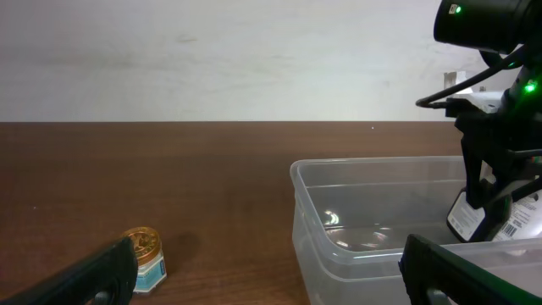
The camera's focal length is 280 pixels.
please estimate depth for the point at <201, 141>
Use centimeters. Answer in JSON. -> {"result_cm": 53.0}
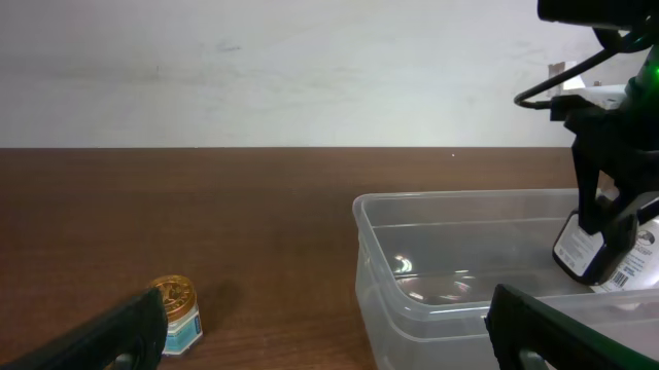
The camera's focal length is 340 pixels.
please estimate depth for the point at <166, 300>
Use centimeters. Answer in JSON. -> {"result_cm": 24.1}
